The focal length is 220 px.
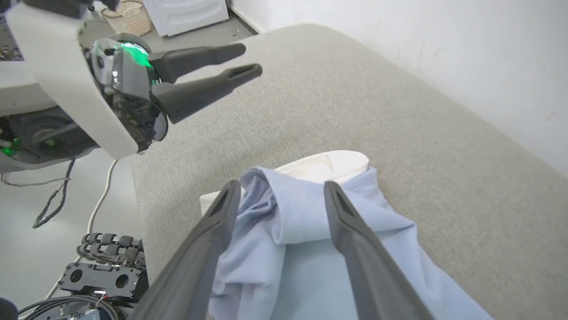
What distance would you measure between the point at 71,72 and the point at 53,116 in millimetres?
33

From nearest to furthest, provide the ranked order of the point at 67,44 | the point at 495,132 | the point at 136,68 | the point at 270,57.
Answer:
the point at 67,44, the point at 136,68, the point at 495,132, the point at 270,57

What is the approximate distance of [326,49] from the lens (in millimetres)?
422

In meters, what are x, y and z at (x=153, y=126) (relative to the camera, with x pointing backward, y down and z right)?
(-0.180, -0.027, -0.107)

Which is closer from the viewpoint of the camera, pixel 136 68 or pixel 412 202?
pixel 136 68

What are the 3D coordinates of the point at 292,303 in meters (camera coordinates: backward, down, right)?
(-0.184, 0.123, 0.008)

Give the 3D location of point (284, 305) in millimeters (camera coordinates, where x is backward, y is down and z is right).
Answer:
(-184, 125, 2)

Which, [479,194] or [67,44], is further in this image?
[479,194]

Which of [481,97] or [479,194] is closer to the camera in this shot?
[479,194]

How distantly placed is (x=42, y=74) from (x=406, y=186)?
0.300 m

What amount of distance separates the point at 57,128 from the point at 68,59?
0.045m

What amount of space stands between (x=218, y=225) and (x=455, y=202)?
9.83 inches

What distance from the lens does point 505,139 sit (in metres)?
0.288

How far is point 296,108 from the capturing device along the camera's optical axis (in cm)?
31.5

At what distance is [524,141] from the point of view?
14.53 inches

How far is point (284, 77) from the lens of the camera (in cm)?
36.2

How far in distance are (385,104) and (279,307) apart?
0.953 feet

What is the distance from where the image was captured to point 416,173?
24.4 cm

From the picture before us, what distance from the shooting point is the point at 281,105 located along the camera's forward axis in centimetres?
32.3

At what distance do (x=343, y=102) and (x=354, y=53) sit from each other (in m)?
0.161

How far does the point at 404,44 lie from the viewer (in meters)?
0.505

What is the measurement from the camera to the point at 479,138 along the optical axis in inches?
11.21

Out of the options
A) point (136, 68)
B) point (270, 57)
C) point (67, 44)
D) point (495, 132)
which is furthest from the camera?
point (270, 57)
